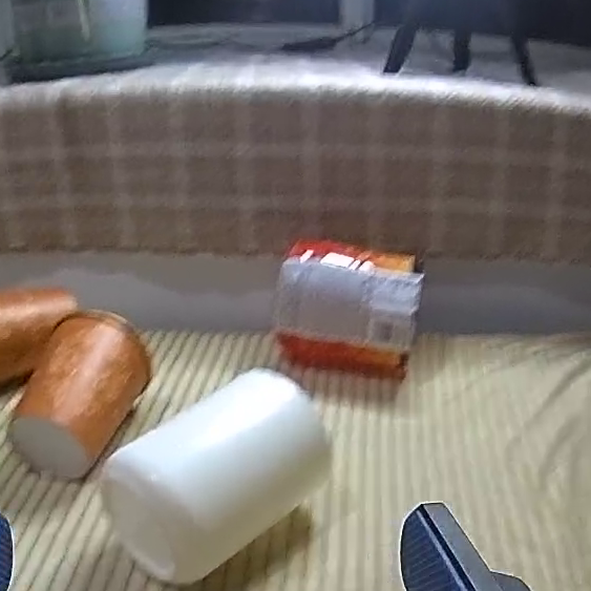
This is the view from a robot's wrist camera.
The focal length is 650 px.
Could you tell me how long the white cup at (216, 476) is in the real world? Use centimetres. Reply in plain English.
The overall length of the white cup at (216, 476) works out to 10.9 cm.

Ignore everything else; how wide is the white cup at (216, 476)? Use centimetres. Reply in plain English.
Width-wise, the white cup at (216, 476) comes in at 6.6 cm.

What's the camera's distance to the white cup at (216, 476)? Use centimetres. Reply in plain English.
Seen from the camera, the white cup at (216, 476) lies at a depth of 26.9 cm.

